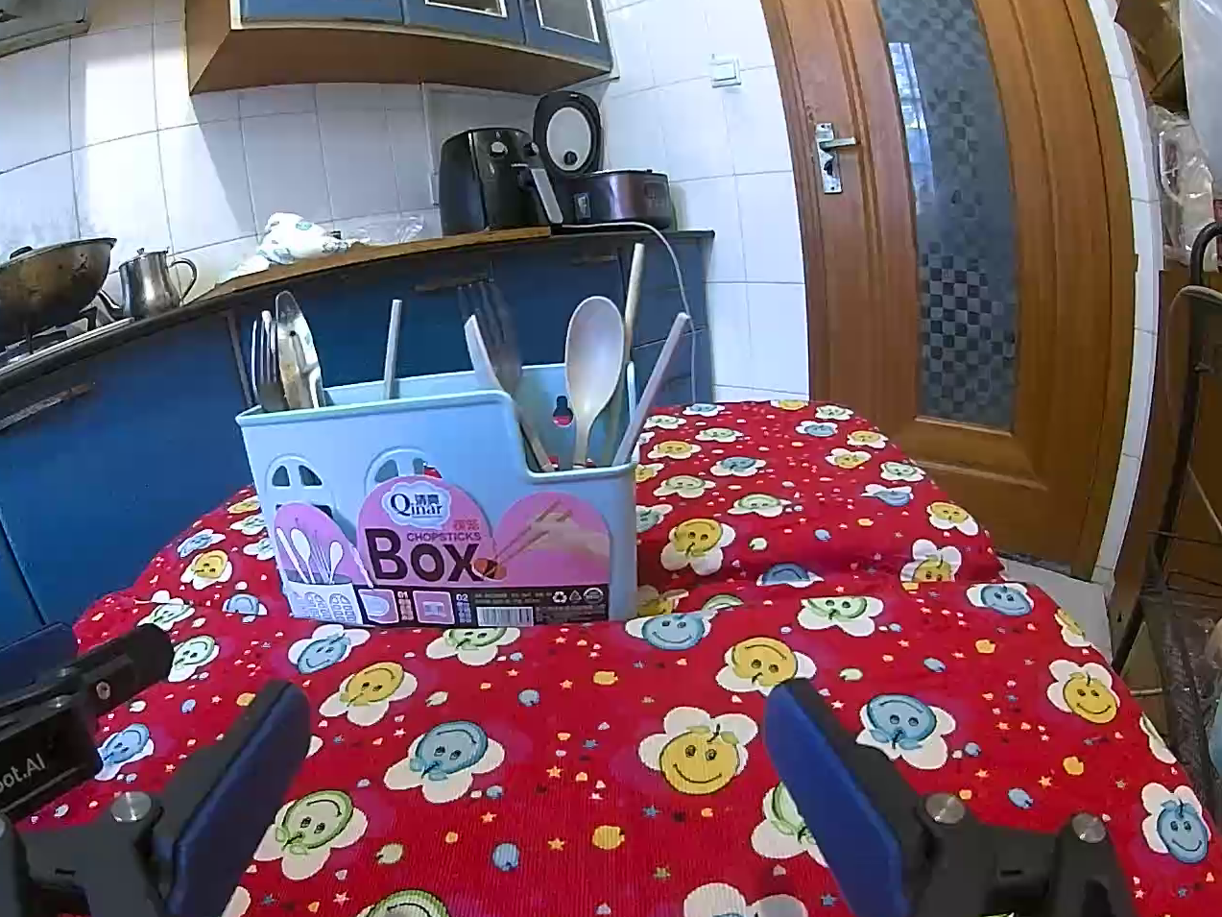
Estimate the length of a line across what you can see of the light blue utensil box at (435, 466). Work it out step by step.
True size ≈ 12.8 cm
Edge pixels: (431, 374), (444, 625)
Apparent size = sqrt((444 - 431)^2 + (625 - 374)^2) = 251 px
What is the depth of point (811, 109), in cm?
103.5
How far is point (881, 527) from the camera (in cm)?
28.8
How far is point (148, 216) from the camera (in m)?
0.896
